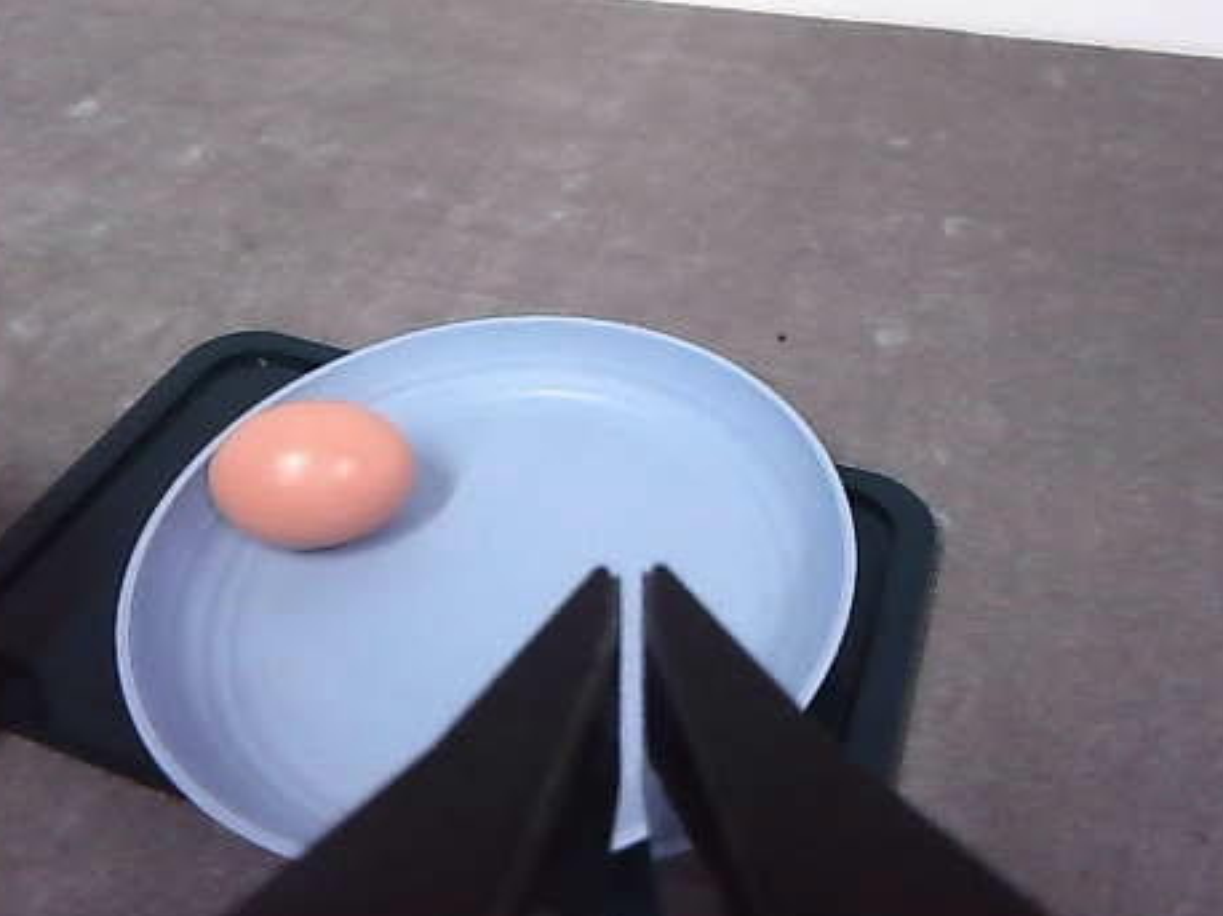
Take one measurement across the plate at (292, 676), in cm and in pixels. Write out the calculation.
True size: about 19.5 cm
Edge pixels: (120, 594), (851, 576)
Size in the image = sqrt((851 - 120)^2 + (594 - 576)^2) = 731 px
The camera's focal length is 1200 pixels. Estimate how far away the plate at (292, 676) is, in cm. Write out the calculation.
Depth = focal length * true size / size in the image = 1200 * 19.5 / 731 = 32.0 cm
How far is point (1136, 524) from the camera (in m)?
0.38
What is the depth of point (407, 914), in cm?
6.6
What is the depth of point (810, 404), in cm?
42.8
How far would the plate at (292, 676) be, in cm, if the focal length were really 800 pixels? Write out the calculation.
Depth = focal length * true size / size in the image = 800 * 19.5 / 731 = 21.3 cm
